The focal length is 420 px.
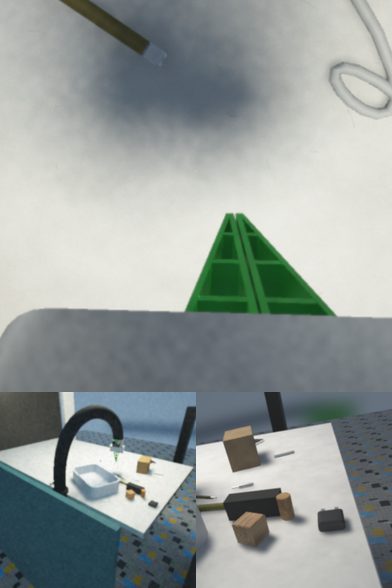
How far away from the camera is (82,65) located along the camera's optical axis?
187mm

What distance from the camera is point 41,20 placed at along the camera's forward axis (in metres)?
0.178

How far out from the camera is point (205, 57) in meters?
0.187

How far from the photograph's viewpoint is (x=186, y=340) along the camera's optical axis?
5.8cm

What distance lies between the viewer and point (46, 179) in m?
0.208

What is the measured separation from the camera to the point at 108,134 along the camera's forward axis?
0.200 m

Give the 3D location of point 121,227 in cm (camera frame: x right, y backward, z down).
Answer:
(-3.9, -22.0, 1.6)

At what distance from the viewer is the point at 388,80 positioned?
191 mm

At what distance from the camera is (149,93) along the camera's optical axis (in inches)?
7.59

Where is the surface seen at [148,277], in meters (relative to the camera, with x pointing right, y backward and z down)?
(-0.027, -0.233, 0.045)

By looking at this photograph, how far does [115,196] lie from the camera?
8.38 inches
